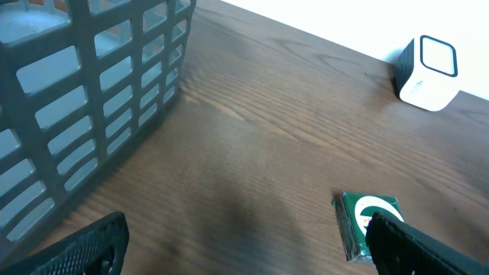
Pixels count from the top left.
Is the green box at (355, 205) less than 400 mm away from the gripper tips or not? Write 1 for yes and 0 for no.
1
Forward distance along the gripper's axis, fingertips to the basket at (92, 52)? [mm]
54 mm.
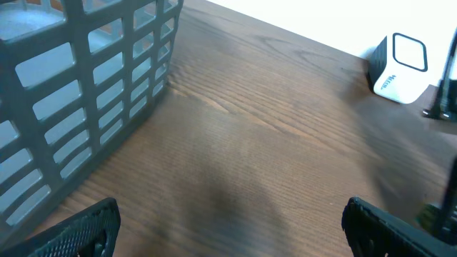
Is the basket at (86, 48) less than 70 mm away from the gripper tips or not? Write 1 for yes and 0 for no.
0
